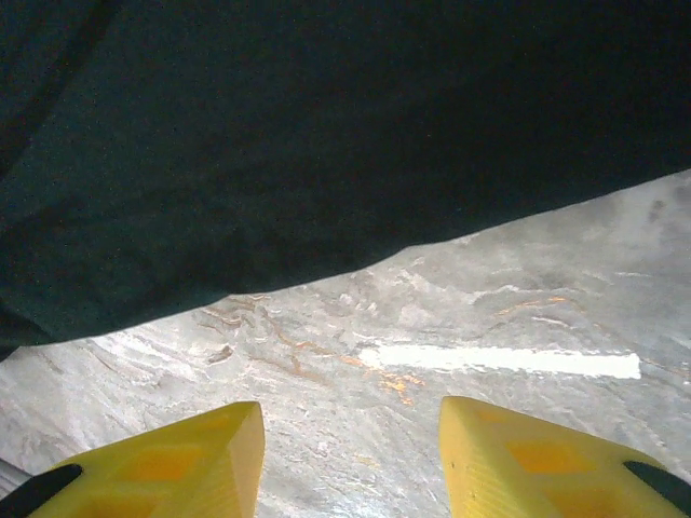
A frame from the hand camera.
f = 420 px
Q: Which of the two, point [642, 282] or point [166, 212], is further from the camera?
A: Point [166, 212]
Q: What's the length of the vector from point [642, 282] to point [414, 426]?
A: 98mm
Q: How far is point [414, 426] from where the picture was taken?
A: 166mm
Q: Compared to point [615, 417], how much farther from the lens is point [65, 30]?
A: 60mm
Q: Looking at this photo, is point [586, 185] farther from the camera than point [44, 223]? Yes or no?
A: No
